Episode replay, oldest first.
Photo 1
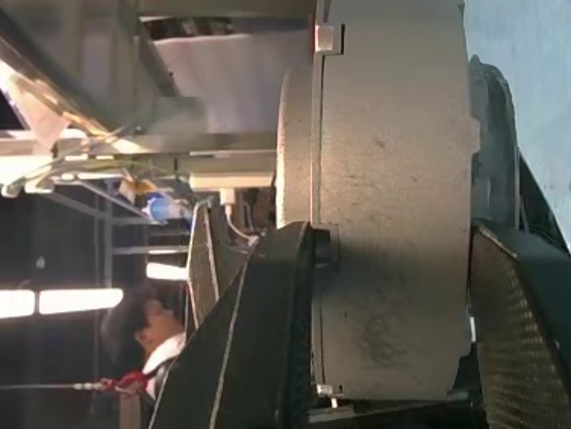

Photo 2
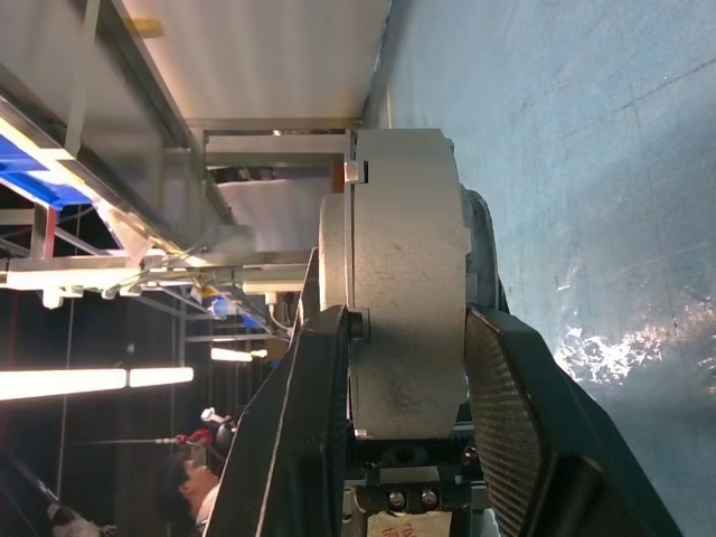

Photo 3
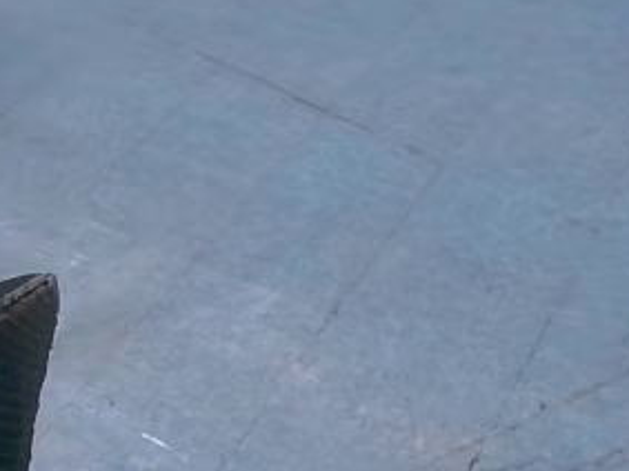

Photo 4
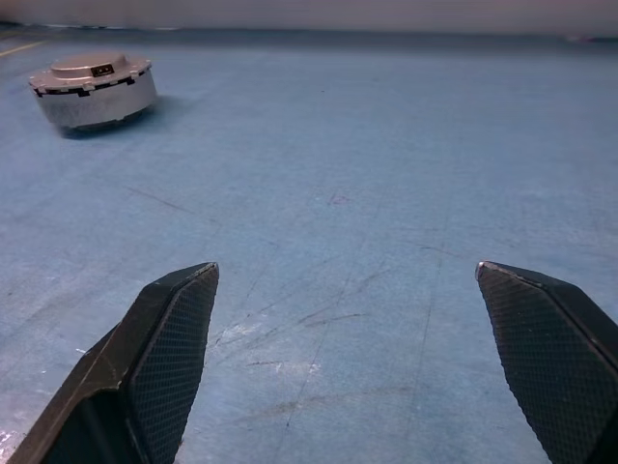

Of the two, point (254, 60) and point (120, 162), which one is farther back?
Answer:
Point (254, 60) is more distant.
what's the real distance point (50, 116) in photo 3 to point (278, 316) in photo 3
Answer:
I'd say 10.4 cm.
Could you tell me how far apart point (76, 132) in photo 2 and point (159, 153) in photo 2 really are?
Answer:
roughly 38.4 cm
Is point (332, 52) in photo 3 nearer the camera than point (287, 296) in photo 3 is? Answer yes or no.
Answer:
No
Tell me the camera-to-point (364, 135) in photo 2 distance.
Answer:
The camera is 11.1 cm from point (364, 135) in photo 2.
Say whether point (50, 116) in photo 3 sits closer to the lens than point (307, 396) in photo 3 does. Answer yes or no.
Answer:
No
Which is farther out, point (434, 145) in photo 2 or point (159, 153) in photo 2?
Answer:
Point (159, 153) in photo 2.
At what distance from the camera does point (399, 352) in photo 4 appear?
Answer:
It's about 14.5 cm away.
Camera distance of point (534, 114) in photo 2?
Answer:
It's about 26.1 cm away.
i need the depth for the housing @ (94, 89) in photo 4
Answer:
Estimated at 29.2 cm.
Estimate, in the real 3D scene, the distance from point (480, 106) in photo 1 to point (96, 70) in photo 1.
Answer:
Just about 90.5 cm.
